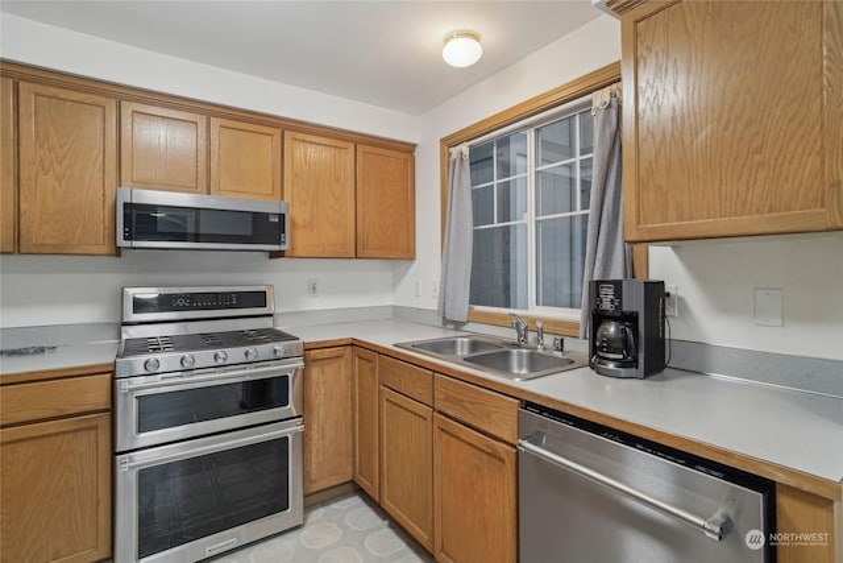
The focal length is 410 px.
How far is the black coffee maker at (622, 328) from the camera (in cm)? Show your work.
Edges: (627, 279), (627, 378)
Real span ~ 34.4 cm
Apparent span = 378 - 279 = 99 px
Distance from the camera = focal length * real span / apparent span = 410 * 34.4 / 99 = 142.5 cm
